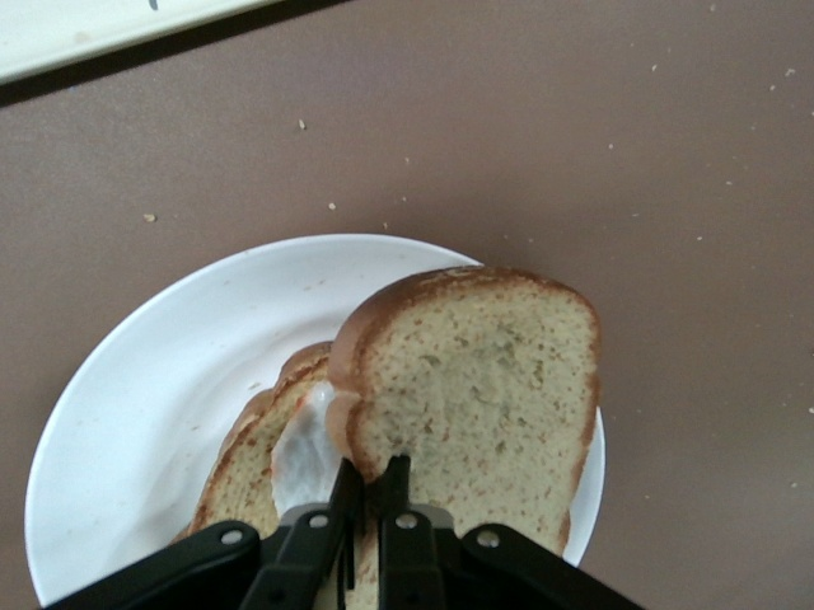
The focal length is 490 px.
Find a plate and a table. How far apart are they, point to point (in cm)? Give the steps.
Plate: at (167, 395), depth ≈ 17.9 cm
Table: at (635, 167), depth ≈ 22.7 cm
Gap across the image ≈ 21.6 cm
Depth gap = 22.7 - 17.9 = 4.8 cm
Straight-line distance = √(gap across the image² + depth gap²) = √(21.6² + 4.8²) = 22.1 cm
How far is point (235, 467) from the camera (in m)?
0.186
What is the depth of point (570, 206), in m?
0.223
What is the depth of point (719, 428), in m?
0.275
